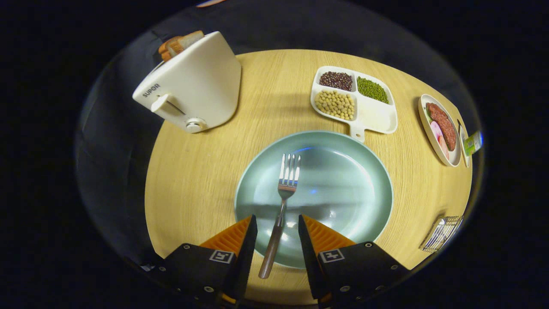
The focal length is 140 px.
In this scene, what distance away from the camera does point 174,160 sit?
26.4 cm

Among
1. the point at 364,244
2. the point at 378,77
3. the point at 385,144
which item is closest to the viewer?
the point at 364,244

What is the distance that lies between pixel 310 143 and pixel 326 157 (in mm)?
33

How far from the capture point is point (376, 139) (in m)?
0.195

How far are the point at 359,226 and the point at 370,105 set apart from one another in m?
0.231

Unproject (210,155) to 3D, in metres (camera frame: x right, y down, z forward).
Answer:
(-0.128, -0.011, 0.246)

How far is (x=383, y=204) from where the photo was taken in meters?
0.147

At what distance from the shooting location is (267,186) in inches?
7.75

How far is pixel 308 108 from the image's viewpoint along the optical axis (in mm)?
235

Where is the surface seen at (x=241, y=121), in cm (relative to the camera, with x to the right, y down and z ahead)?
(-7.1, -8.6, 25.5)

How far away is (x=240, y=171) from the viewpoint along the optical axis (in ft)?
0.739

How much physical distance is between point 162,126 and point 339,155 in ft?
1.558

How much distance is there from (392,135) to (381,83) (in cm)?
15.2

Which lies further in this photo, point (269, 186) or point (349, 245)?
point (269, 186)

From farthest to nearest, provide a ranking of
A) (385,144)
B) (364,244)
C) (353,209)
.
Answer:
(385,144)
(353,209)
(364,244)

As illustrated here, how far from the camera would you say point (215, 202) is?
0.218 meters

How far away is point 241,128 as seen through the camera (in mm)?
249

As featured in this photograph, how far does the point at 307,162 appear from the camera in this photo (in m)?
0.198

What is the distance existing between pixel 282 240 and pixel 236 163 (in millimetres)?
160

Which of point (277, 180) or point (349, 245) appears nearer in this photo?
point (349, 245)

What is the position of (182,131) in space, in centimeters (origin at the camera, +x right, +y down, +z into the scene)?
(-23.4, -7.9, 28.3)

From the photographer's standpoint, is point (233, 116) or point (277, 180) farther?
point (233, 116)

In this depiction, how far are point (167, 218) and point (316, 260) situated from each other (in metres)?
0.342
